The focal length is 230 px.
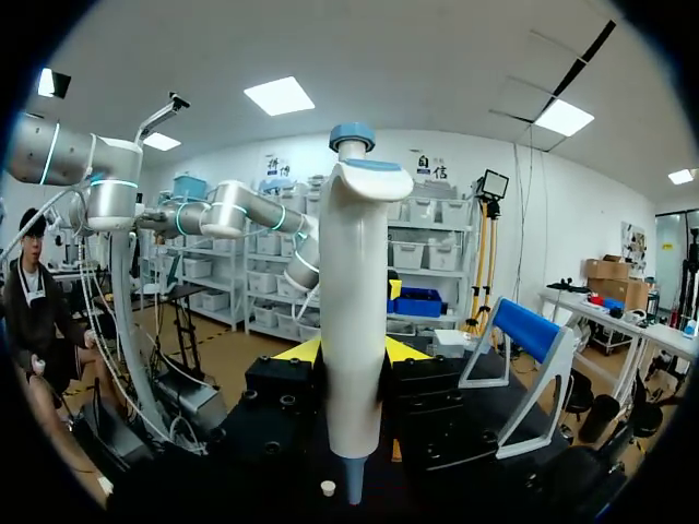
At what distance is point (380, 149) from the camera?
2.595 meters

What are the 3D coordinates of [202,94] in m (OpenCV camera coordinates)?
(-1.608, -1.707, 1.589)

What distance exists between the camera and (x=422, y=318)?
6.399 ft

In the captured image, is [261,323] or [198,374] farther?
[261,323]

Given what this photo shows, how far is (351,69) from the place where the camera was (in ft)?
4.953

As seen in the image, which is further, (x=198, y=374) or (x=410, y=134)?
(x=410, y=134)

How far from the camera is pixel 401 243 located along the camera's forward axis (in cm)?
195.0

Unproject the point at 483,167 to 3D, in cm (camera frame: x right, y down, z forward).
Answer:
(156.7, -106.4, 233.8)

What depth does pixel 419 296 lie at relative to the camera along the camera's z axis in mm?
2312

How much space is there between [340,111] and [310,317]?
2.326 m

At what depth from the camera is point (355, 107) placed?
2155mm

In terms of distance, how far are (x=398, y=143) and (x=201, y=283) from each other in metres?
3.115

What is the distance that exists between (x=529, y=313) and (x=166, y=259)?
4.411 m

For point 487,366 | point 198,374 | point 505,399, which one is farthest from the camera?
point 198,374

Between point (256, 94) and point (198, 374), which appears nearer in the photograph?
point (198, 374)

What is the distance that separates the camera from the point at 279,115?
7.537 feet

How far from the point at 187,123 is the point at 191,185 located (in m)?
1.057

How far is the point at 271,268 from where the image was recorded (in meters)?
2.793

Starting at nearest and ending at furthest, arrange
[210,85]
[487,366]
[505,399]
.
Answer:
1. [505,399]
2. [487,366]
3. [210,85]

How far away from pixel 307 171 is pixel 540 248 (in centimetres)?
315.4

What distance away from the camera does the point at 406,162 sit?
2534 millimetres

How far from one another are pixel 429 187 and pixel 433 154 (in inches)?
17.05

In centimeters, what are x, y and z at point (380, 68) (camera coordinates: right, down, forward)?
(22.4, -158.4, 146.8)
